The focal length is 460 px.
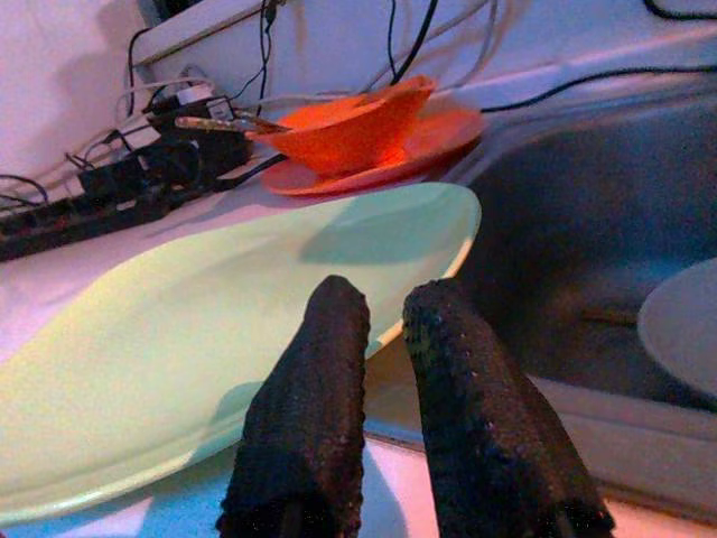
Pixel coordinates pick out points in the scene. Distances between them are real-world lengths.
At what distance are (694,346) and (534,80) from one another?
1.011 ft

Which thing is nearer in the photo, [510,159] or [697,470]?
[697,470]

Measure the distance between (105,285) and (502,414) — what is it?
28.3cm

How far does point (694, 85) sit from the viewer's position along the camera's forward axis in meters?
0.388

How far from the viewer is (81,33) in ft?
2.486

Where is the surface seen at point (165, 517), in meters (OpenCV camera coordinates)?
(-0.057, 0.074, 0.131)

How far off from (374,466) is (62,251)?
1.853 ft

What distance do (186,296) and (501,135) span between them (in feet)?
1.066

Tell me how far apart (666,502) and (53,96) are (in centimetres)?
91.1

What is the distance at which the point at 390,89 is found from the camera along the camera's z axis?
0.478 metres

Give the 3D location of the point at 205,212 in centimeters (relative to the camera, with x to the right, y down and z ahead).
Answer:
(-17.1, -5.8, 50.1)

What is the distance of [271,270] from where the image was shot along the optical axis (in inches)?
9.97

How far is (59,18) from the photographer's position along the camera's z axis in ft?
2.418

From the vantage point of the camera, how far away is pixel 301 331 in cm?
8.3

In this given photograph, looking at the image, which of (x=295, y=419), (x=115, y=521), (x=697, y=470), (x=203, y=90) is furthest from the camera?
(x=203, y=90)

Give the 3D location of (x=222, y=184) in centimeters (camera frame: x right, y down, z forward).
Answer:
(-17.7, -10.3, 58.2)

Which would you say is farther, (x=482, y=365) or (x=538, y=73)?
(x=538, y=73)

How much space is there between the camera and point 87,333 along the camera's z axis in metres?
0.241

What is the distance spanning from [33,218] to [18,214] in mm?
26

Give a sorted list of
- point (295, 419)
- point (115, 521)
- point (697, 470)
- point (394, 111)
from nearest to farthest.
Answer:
point (295, 419) < point (697, 470) < point (115, 521) < point (394, 111)

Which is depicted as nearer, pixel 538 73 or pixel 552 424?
pixel 552 424

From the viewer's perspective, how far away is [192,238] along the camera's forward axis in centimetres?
31.5

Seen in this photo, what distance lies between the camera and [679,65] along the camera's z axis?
0.419 meters
